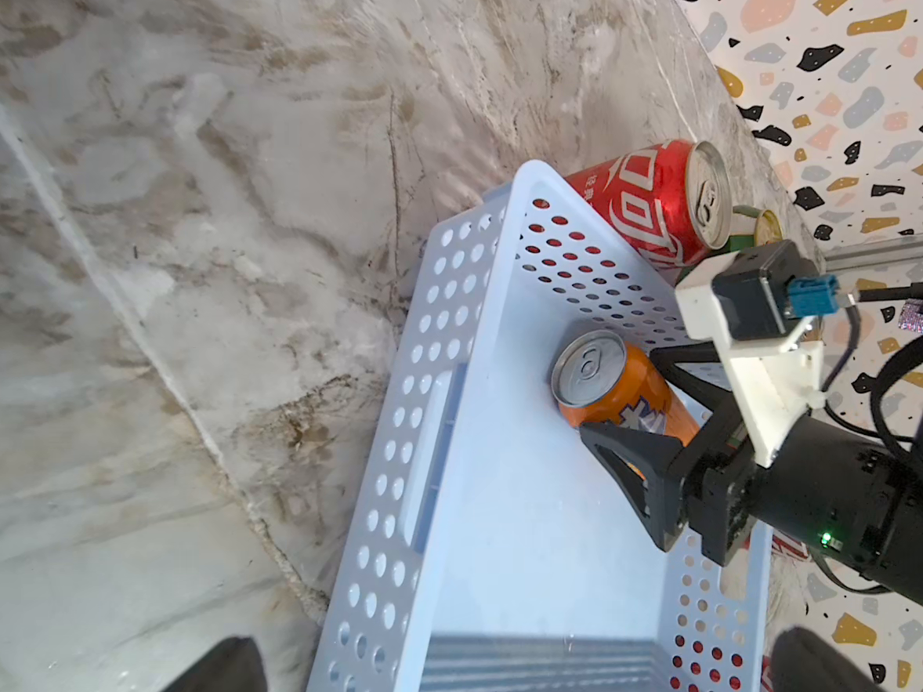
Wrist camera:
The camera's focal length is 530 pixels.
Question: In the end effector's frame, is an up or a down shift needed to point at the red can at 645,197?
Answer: Up.

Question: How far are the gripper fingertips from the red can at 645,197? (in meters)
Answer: 0.226 meters.

